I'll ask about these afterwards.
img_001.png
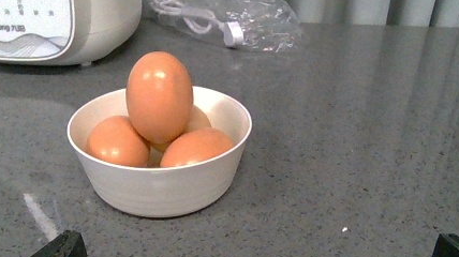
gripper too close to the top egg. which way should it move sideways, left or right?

right

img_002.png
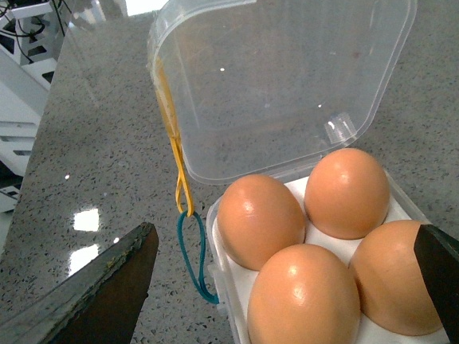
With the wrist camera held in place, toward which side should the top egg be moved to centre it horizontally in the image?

left

